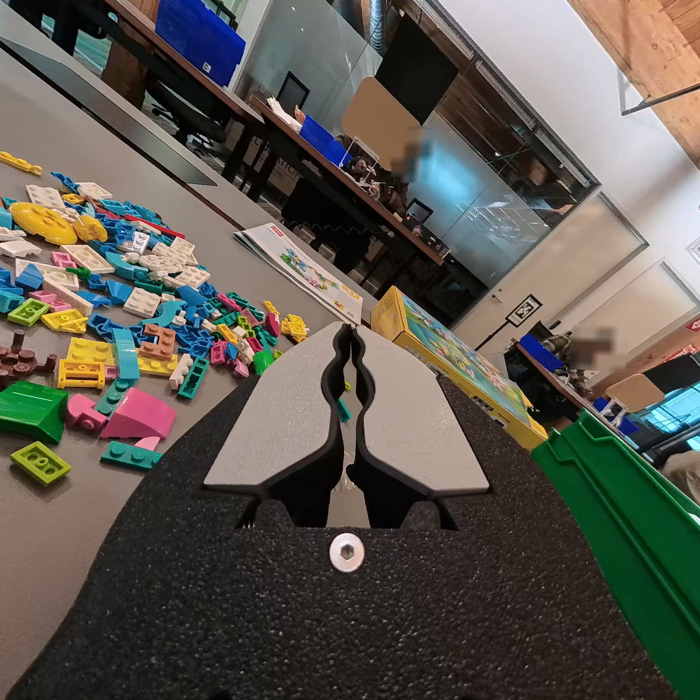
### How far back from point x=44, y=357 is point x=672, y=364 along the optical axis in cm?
170 centimeters

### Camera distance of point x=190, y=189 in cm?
40 centimeters

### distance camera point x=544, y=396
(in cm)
218 centimeters

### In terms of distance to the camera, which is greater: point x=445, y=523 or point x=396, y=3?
point x=396, y=3

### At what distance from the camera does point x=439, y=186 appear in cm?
342 centimeters

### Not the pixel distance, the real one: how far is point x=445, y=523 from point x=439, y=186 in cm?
402 centimeters

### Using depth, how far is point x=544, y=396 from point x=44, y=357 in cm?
261 centimeters

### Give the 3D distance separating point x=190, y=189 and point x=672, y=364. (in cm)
268 centimeters

